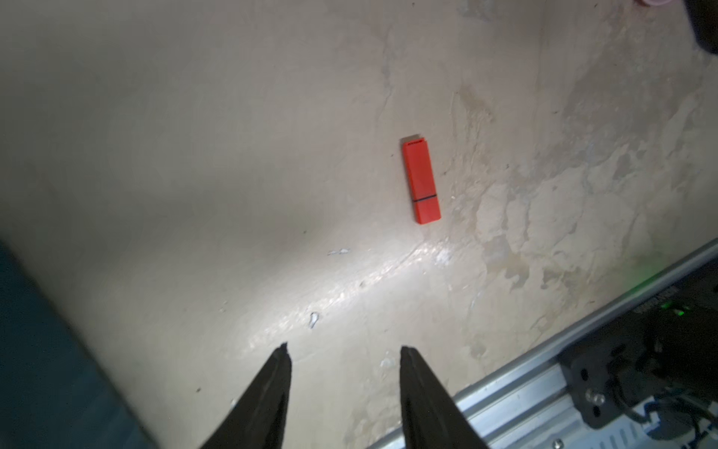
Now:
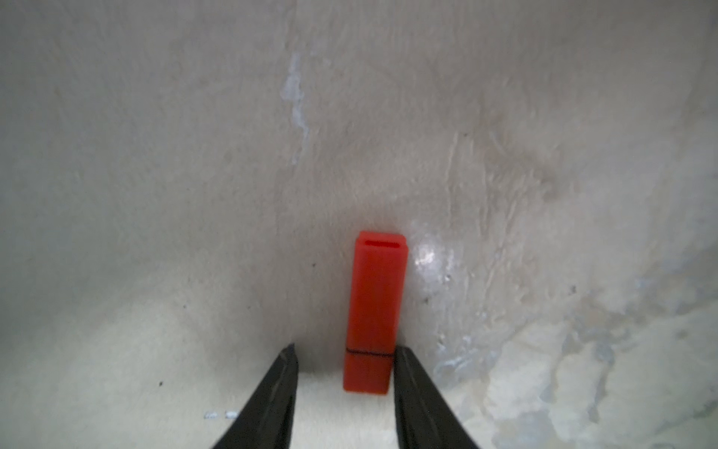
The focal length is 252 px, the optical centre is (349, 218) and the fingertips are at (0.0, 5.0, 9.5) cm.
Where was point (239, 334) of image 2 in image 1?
[352, 197]
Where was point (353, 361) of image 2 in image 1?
[417, 206]
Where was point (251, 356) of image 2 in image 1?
[358, 211]
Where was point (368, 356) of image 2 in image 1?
[427, 199]
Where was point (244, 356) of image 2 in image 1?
[354, 211]
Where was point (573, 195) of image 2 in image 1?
[502, 120]
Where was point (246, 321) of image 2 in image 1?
[357, 188]
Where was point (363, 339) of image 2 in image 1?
[419, 190]
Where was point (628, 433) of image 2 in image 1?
[543, 246]
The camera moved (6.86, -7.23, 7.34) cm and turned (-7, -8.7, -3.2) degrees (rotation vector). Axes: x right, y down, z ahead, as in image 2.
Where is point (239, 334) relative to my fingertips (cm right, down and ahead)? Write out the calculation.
Same point in image 1: (352, 197)
Lens distortion: small
Without the rotation = (352, 197) rotated by (7, 8.7, 3.2) degrees = (393, 166)
Parallax in y = 166 - 334 = -168 px
Pixels from centre = 166 - 218 = -52 px
Depth = (focal length · move down - pixels from centre · move ahead) / parallax = (252 · (-7.23) - (-52) · 7.34) / (-168) = (-1821.96 - (-381.68)) / (-168) = -1440.28 / (-168) = 8.6 cm
Right of the camera ≈ -3.7 cm
Down from the camera ≈ 3.7 cm
From the fingertips = (right, down, depth) - fingertips = (-3.7, 3.7, 8.6) - (0.0, 5.0, 9.5) = (-3.7, -1.3, -0.9) cm
Is that point where the fingertips would close? maybe
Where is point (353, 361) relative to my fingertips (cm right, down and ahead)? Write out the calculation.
Same point in image 1: (417, 206)
Lens distortion: small
Without the rotation = (417, 206) rotated by (7, 8.7, 3.2) degrees = (463, 178)
Parallax in y = 178 - 361 = -183 px
Pixels from centre = 178 - 218 = -40 px
Depth = (focal length · move down - pixels from centre · move ahead) / parallax = (252 · (-7.23) - (-40) · 7.34) / (-183) = (-1821.96 - (-293.6)) / (-183) = -1528.36 / (-183) = 8.4 cm
Right of the camera ≈ 0.1 cm
Down from the camera ≈ 4.4 cm
From the fingertips = (right, down, depth) - fingertips = (0.1, 4.4, 8.4) - (0.0, 5.0, 9.5) = (0.1, -0.6, -1.1) cm
Is that point where the fingertips would close? maybe
